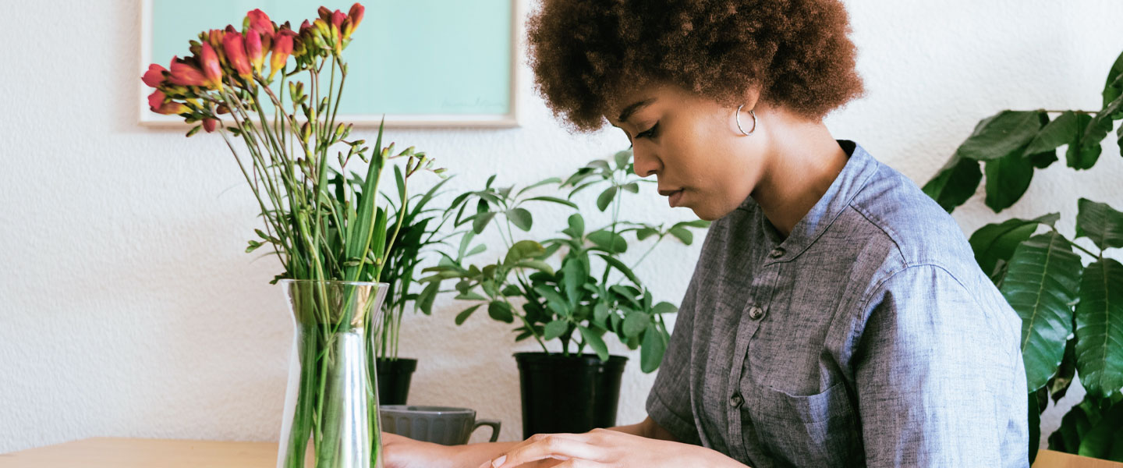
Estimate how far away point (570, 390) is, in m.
1.156
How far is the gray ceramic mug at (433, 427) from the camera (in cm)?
102.0
